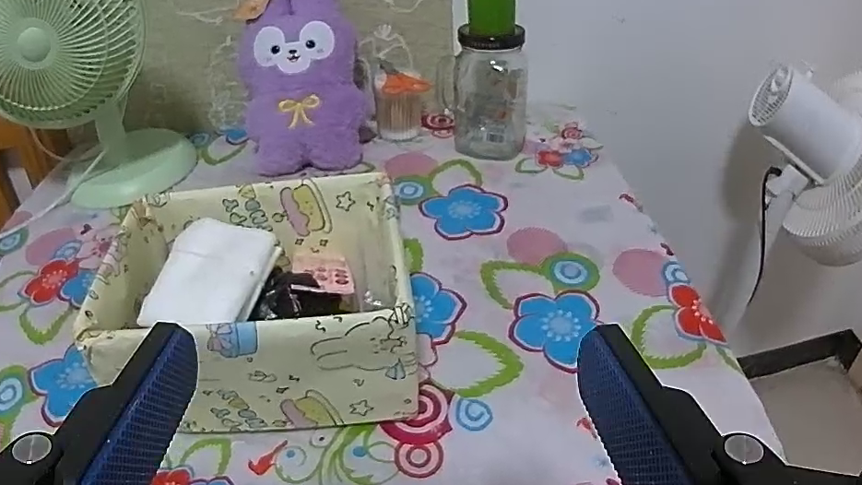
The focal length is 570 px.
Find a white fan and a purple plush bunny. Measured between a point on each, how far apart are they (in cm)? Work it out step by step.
White fan: pixel (843, 162), depth ≈ 55.6 cm
Purple plush bunny: pixel (303, 84), depth ≈ 59.7 cm
Offset across the image ≈ 68.1 cm
Depth offset = 59.7 − 55.6 = 4.1 cm
Distance = √(offset across the image² + depth offset²) = √(68.1² + 4.1²) = 68.2 cm
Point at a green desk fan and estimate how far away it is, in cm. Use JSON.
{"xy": [59, 65], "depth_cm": 46.7}
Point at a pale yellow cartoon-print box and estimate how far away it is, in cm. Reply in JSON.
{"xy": [299, 374], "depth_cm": 29.9}
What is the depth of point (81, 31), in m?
0.46
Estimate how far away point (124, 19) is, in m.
0.48
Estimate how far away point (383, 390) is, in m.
0.31
